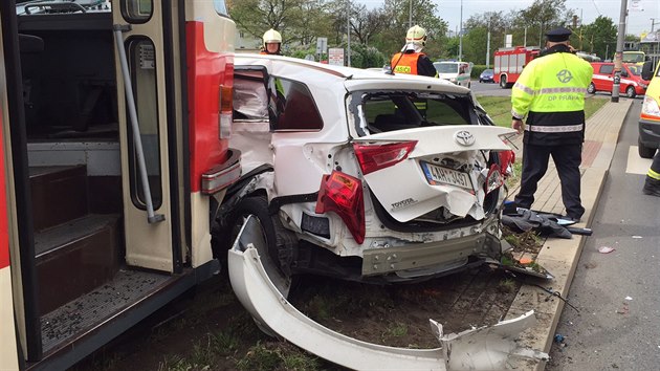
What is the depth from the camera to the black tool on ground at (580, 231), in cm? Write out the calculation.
Edge pixels: (563, 226), (592, 231)
Physical span parallel to the image plane ~ 29.8 cm
Apparent span = sqrt((592 - 563)**2 + (231 - 226)**2) = 29 px
Focal length ~ 580 px
Distance from the camera = focal length * physical span / apparent span = 580 * 29.8 / 29 = 596.0 cm
